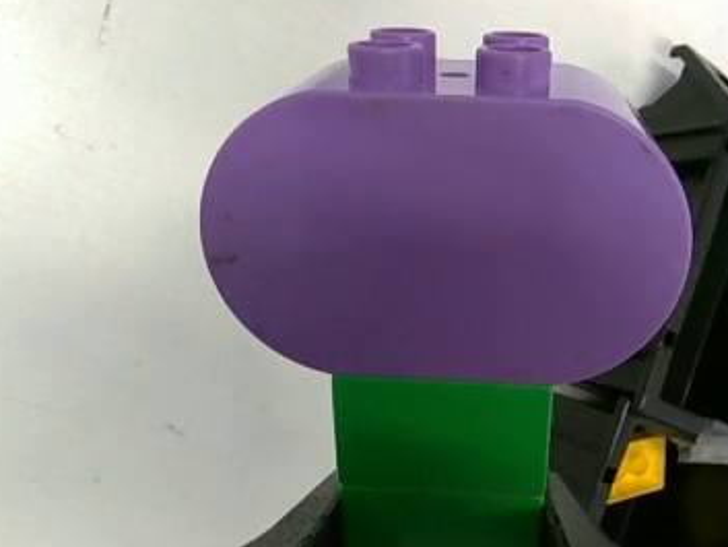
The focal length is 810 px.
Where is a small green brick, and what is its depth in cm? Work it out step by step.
Pixel: (405, 434)
Endpoints: (336, 430), (548, 442)
Apparent span = sqrt((548 - 336)**2 + (442 - 430)**2) = 212 px
True span ~ 3.2 cm
Distance from the camera = focal length * true span / apparent span = 810 * 3.2 / 212 = 12.2 cm
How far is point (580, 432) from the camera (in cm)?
36.6
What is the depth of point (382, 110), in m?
0.094
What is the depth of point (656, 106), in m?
0.397
